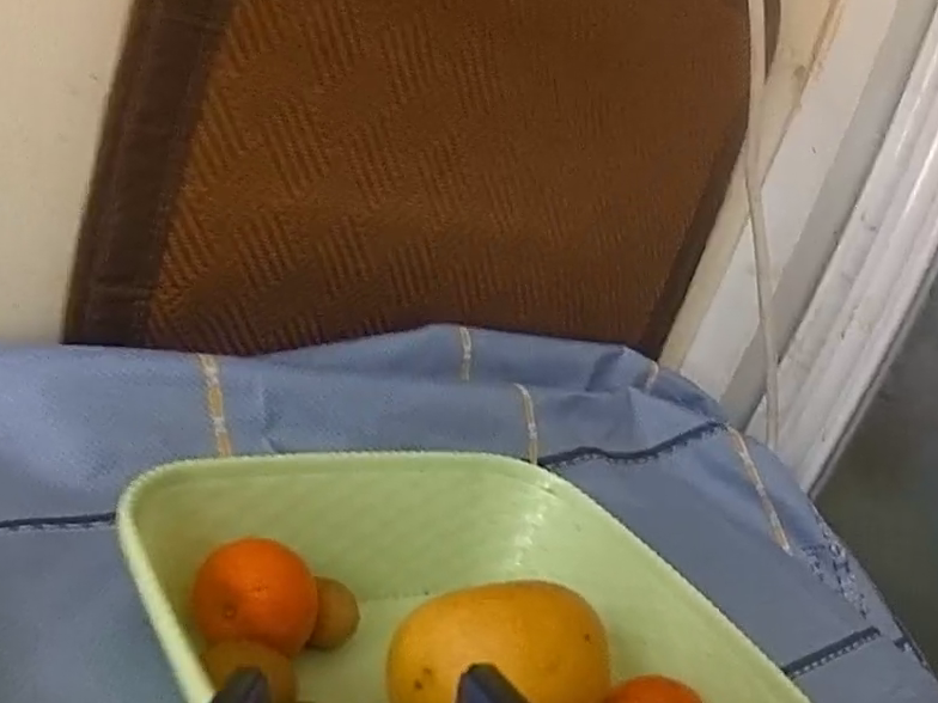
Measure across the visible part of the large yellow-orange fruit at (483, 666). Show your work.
Physical size ≈ 6.0 cm
Opposite edges: (390, 700), (601, 623)
Apparent size = √((601 - 390)² + (700 - 623)²) = 225 px
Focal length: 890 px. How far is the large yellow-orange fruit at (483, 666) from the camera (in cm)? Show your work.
Depth = focal length × physical size / apparent size = 890 × 6.0 / 225 = 23.7 cm
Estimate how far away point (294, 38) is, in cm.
32.1
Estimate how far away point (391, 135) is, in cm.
37.3
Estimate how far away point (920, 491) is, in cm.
49.4
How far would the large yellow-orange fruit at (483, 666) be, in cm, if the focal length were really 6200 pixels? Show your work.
Depth = focal length × physical size / apparent size = 6200 × 6.0 / 225 = 165.3 cm
